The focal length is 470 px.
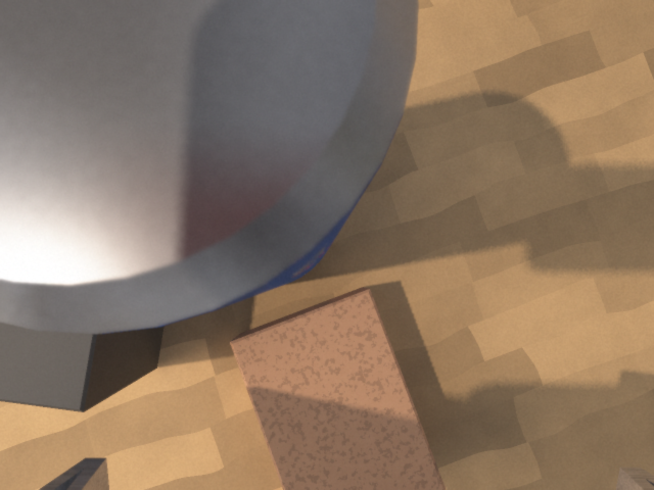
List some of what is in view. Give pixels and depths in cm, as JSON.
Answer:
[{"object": "can", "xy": [185, 149], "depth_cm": 3.4}, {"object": "box", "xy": [335, 400], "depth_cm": 14.2}]

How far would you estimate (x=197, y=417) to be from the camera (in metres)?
0.163

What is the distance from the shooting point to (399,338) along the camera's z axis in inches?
6.56

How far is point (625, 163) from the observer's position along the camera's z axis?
17.3cm

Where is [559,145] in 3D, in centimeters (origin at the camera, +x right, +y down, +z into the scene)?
(8.6, -3.7, 17.3)

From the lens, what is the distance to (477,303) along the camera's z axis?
0.552 ft

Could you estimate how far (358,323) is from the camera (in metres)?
0.144

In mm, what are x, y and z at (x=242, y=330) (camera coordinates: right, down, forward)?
(-30, 30, 165)

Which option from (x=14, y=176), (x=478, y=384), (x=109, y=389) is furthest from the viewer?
(x=478, y=384)

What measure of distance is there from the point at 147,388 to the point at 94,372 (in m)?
0.054

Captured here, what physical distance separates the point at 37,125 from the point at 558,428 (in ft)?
0.603

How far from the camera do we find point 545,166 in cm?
17.2

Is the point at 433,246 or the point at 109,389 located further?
the point at 433,246

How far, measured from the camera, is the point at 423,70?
0.568 feet

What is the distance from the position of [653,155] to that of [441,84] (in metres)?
0.083

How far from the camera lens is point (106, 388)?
0.400 ft

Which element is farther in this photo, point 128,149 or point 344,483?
point 344,483

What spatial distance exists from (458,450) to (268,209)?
0.159 metres
